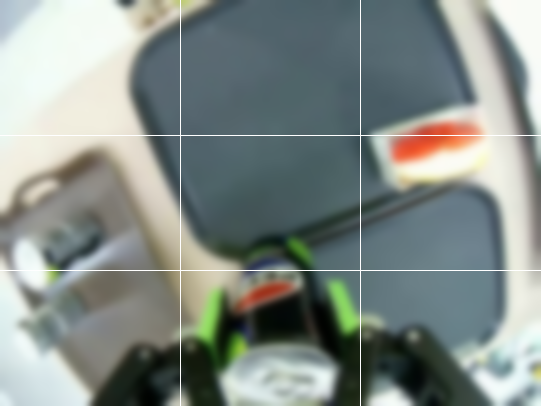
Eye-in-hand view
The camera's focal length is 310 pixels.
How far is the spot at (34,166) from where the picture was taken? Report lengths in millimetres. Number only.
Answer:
327
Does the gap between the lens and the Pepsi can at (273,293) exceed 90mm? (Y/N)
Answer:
Y
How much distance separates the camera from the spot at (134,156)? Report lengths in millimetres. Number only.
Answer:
315
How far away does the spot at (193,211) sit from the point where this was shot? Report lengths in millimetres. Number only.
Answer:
322
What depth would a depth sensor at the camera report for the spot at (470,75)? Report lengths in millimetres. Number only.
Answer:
262
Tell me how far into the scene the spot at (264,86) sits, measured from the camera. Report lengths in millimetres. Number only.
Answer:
285
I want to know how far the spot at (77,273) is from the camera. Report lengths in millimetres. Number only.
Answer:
359
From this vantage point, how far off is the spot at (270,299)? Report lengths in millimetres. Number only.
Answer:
145
